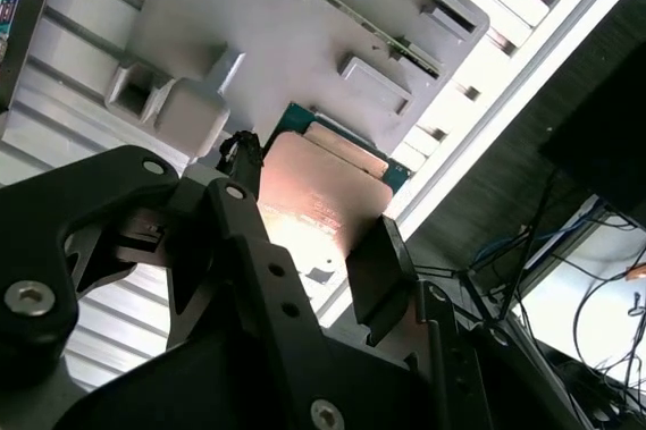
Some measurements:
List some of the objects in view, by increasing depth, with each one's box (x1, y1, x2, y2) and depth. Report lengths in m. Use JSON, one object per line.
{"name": "gray plastic panel", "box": [341, 57, 411, 115], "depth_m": 0.327}
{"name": "black monitor", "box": [543, 44, 646, 228], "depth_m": 1.069}

